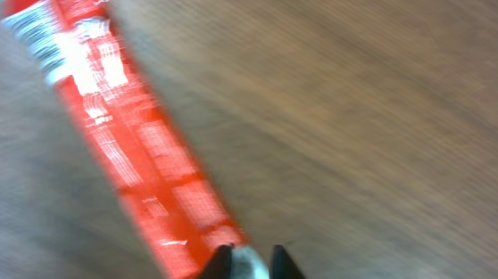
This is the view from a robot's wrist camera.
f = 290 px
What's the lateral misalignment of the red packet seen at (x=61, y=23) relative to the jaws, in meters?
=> Left 0.07 meters
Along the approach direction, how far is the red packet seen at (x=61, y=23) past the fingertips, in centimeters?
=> 4 centimeters
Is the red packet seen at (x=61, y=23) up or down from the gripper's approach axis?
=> Up
